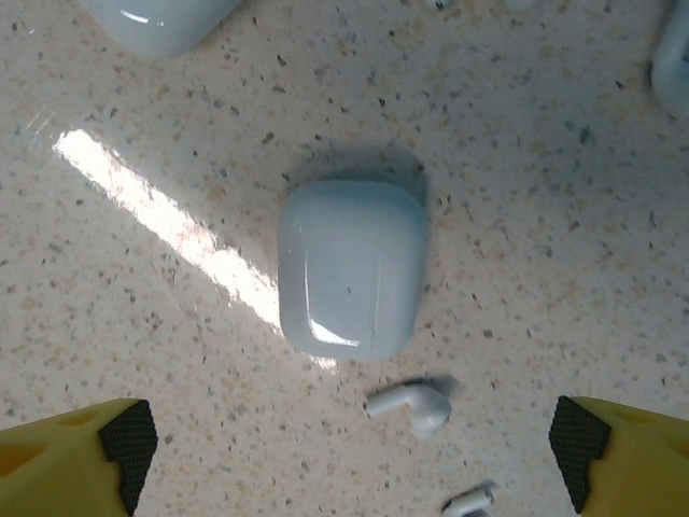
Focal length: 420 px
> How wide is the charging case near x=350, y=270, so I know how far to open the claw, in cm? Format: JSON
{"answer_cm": 4.5}
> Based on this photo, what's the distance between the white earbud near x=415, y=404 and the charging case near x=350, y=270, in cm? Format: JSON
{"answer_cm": 6.7}
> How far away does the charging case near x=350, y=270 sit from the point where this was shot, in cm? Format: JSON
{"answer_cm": 12.4}
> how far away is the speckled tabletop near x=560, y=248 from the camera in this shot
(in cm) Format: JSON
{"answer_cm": 14.3}
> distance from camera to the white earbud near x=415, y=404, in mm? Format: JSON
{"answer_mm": 159}
